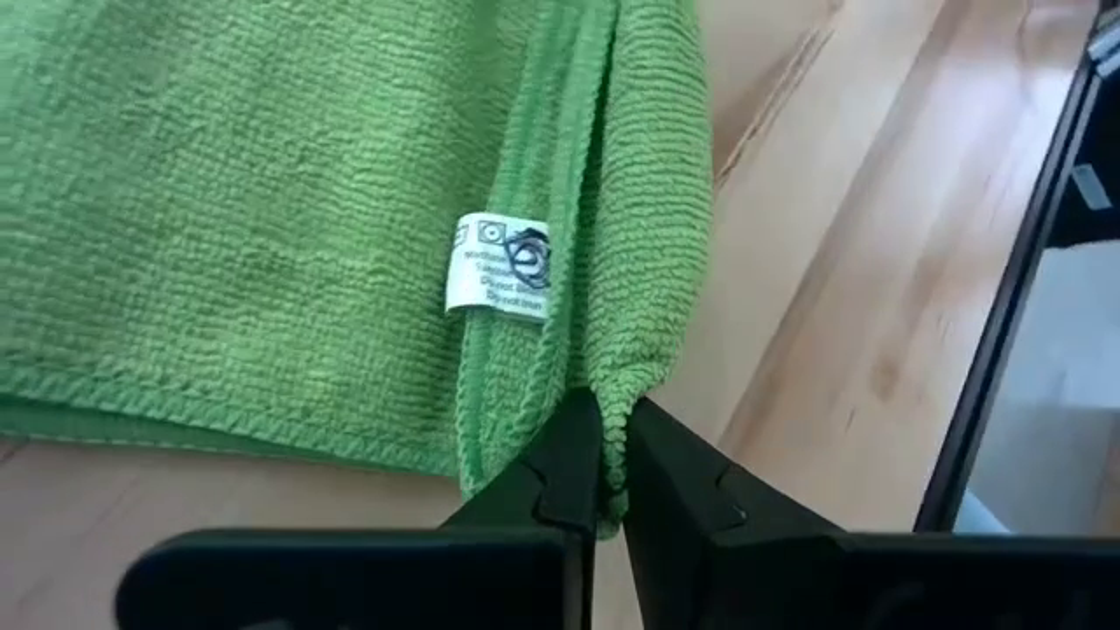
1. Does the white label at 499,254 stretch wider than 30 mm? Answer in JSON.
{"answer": false}
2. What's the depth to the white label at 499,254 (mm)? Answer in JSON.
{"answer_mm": 109}
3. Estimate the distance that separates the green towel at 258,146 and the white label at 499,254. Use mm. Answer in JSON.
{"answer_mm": 49}
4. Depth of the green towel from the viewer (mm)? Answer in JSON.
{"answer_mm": 104}
